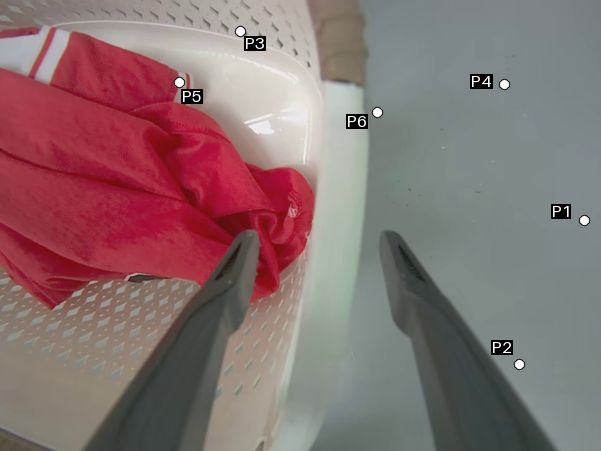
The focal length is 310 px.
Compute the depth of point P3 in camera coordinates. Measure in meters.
0.198
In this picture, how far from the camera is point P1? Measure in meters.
0.202
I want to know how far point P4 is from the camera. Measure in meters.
0.189
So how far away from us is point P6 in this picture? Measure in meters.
0.212
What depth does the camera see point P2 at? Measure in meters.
0.235
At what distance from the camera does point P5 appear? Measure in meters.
0.216
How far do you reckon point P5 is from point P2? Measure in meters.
0.332
